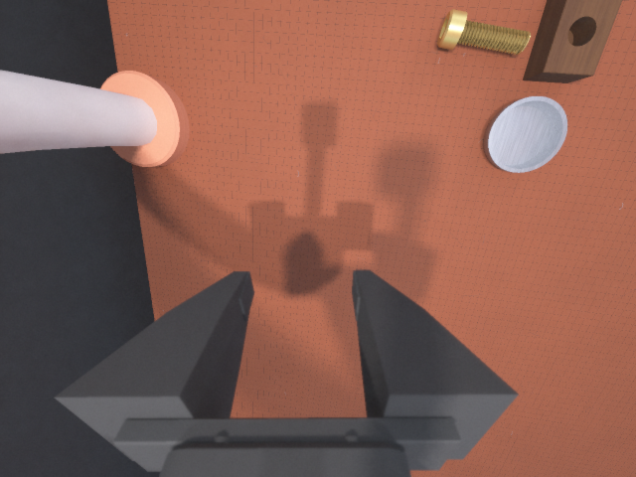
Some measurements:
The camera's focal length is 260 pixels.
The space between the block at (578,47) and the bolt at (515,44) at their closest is 1.3 centimetres.
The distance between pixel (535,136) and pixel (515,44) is 8.2 centimetres.
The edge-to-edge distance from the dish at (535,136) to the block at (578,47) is 1.4 centimetres.
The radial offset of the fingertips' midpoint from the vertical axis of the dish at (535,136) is 19.1 centimetres.
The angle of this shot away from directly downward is 20°.
